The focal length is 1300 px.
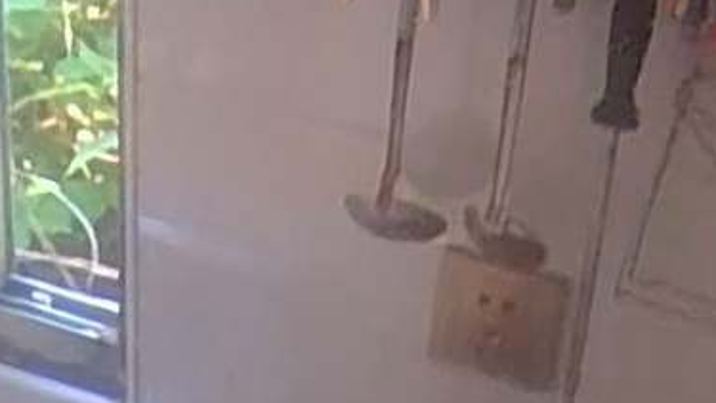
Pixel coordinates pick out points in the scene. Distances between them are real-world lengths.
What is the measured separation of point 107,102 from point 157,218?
3.659 feet

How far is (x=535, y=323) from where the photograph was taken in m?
0.858

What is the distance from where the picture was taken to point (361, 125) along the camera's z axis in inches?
36.23

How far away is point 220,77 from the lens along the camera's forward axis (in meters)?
0.980

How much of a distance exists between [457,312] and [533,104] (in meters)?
0.161

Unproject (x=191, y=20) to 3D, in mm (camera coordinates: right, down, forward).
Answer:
(-123, -134, 964)

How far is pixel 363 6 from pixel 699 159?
0.246 m

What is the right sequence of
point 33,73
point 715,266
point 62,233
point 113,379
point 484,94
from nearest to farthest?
point 715,266 < point 484,94 < point 113,379 < point 62,233 < point 33,73

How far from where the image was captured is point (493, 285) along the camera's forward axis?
2.822 feet

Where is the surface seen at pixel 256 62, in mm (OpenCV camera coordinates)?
(-74, -102, 951)

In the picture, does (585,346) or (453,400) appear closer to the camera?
(585,346)

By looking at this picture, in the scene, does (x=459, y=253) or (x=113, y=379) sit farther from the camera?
(x=113, y=379)

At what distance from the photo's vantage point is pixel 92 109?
2194 millimetres

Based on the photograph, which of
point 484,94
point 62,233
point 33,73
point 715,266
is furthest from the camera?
point 33,73

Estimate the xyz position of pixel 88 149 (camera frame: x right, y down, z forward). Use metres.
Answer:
(-0.463, -0.089, 2.250)

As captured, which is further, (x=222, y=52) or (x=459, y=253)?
(x=222, y=52)

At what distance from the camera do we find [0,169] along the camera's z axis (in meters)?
1.074

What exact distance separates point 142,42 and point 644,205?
1.394 ft

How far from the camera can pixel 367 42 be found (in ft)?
2.853

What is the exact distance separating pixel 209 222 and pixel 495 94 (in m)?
0.314

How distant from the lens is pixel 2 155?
3.508 ft

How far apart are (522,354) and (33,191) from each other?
49.33 inches

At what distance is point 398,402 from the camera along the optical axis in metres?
0.971
